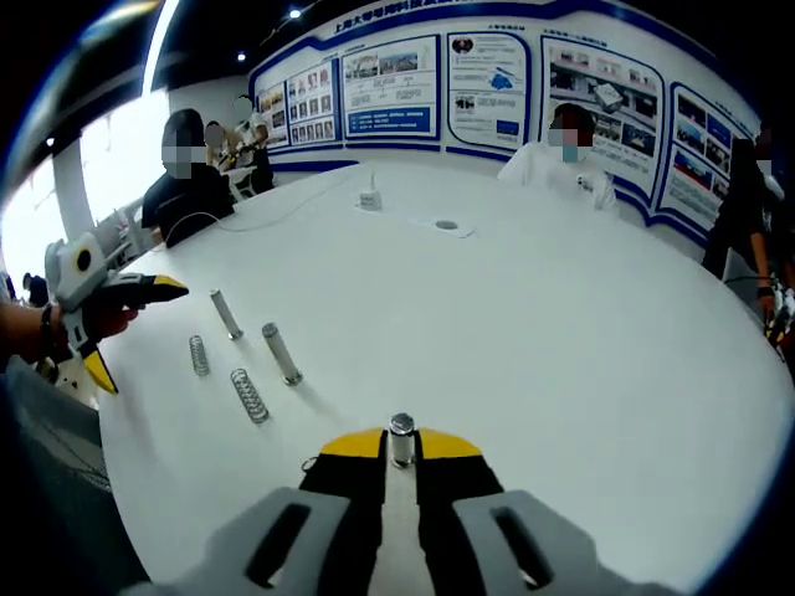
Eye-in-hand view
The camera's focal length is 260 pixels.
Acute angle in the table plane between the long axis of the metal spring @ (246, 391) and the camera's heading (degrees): 45°
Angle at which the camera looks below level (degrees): 38°
